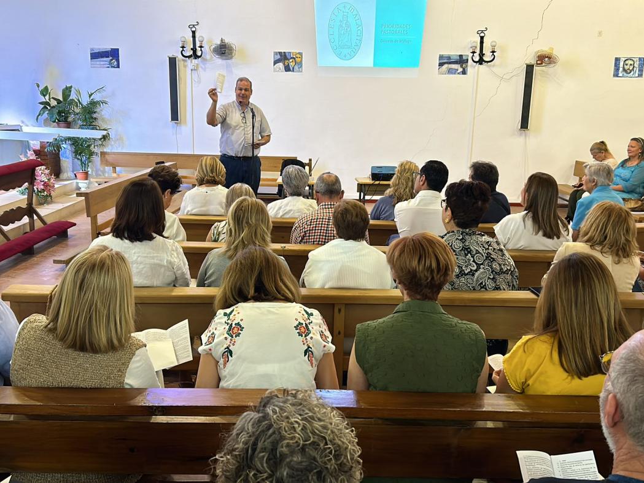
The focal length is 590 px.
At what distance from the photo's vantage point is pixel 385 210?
4.51 m

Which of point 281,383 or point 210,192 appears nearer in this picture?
point 281,383

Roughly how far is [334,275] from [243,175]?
3.69 metres

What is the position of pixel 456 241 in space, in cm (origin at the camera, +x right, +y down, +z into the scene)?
(62, 0, 275)

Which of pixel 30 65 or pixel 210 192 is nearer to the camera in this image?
pixel 210 192

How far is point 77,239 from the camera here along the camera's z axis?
19.5 feet

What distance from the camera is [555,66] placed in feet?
28.1

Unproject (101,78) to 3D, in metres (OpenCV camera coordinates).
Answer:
(-3.20, -2.37, 8.56)

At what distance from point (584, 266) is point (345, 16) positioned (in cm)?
739

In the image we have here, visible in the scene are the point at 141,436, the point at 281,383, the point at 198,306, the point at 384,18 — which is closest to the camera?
the point at 141,436

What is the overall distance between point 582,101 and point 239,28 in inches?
200

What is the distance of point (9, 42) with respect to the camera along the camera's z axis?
8502 mm

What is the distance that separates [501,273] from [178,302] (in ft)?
4.76

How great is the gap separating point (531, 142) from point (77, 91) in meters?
6.67

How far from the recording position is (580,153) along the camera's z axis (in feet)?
29.1

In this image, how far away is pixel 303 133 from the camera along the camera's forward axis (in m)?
8.83

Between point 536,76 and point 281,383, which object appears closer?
point 281,383

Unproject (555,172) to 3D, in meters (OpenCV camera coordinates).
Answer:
(3.49, -1.04, 8.93)

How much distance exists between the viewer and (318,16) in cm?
834

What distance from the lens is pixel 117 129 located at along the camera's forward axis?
8731 millimetres

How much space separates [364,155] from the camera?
8903mm

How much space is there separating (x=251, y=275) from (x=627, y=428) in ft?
3.95

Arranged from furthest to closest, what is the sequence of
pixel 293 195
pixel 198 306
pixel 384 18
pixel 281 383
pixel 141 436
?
pixel 384 18
pixel 293 195
pixel 198 306
pixel 281 383
pixel 141 436
